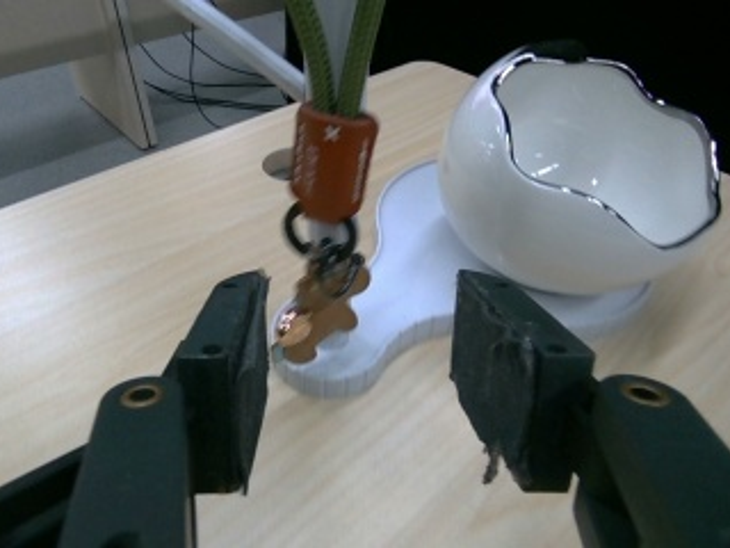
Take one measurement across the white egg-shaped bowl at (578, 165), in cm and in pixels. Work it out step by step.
Physical span ≈ 12.3 cm
Edges: (461, 102), (691, 255)
Apparent span = sqrt((691 - 461)^2 + (255 - 102)^2) = 276 px
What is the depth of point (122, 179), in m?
0.368
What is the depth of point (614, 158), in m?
0.282
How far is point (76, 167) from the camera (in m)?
1.529
